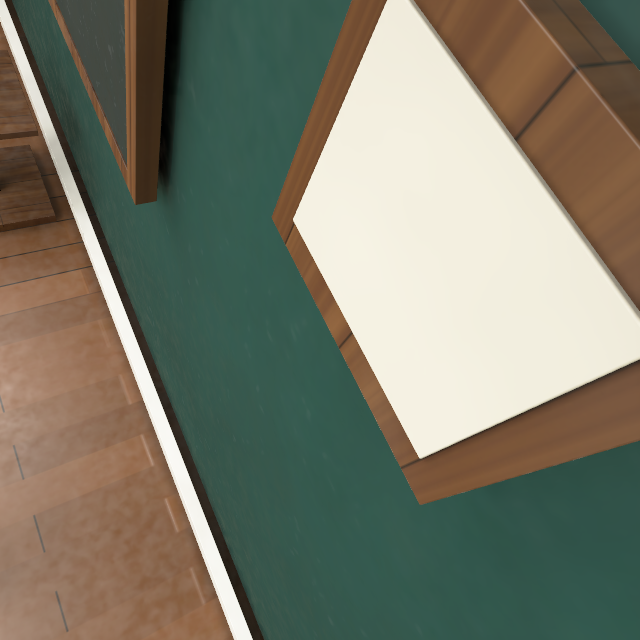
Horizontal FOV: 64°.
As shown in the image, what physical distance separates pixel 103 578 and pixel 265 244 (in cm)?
162.2

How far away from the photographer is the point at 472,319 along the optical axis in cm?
36.7

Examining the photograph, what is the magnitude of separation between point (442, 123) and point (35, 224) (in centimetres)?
253.0

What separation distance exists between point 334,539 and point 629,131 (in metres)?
0.942

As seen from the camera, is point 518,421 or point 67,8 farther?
point 67,8

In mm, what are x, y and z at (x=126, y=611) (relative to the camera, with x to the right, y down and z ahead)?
(-700, 1054, 1867)

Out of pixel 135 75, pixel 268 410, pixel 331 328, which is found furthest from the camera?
pixel 268 410

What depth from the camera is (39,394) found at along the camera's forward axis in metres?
2.100

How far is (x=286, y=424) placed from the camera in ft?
3.504

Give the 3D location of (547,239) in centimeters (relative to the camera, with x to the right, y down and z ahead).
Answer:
(13.1, -4.6, 29.7)

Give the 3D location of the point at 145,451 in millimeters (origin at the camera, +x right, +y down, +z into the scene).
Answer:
(-719, 542, 2127)

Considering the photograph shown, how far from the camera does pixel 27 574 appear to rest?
5.991 ft

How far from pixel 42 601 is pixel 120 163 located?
1.542 metres

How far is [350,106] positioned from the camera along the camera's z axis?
417 mm

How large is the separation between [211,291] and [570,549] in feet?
3.138

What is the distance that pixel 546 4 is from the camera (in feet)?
0.921

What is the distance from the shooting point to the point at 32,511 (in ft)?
6.280

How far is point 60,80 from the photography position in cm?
230.6

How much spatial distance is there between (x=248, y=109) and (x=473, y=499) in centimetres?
64.5

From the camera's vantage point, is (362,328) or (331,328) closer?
(362,328)

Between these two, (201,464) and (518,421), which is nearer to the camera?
(518,421)

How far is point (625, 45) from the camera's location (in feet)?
1.080

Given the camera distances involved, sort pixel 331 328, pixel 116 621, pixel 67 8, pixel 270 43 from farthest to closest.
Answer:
pixel 116 621 > pixel 67 8 > pixel 270 43 > pixel 331 328
